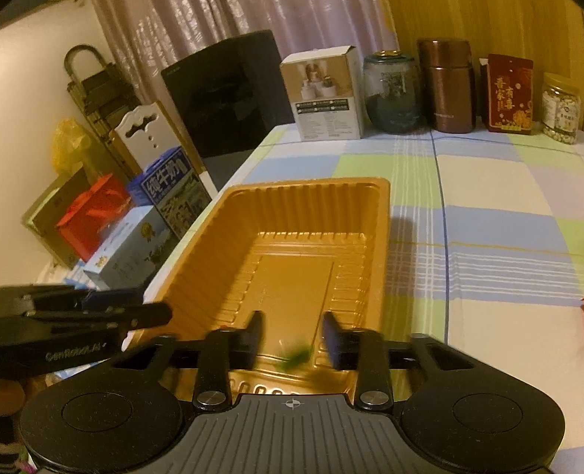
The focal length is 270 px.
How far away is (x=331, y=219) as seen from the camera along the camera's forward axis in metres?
0.34

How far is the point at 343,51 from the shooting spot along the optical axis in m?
0.43

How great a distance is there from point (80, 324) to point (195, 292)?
17.2 centimetres

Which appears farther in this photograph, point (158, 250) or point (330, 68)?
point (158, 250)

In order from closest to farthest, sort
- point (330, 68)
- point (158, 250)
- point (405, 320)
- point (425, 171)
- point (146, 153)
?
1. point (405, 320)
2. point (425, 171)
3. point (330, 68)
4. point (158, 250)
5. point (146, 153)

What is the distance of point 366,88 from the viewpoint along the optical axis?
19.40 inches

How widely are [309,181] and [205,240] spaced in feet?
0.47

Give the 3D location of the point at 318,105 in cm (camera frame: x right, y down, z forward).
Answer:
(5.2, -26.2, 50.9)

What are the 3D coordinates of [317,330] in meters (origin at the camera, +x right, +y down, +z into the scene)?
(0.025, 0.089, 0.256)

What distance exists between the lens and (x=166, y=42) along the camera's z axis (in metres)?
1.34

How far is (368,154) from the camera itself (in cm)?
48.0

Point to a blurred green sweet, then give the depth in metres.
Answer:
[298,355], 0.241 metres

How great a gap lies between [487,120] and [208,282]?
1.933 ft

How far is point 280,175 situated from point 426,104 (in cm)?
34.2

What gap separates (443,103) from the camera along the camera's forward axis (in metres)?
0.44

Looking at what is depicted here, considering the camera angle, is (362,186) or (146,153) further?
(146,153)

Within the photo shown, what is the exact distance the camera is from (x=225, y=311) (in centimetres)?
30.2

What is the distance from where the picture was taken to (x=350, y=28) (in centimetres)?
106.9
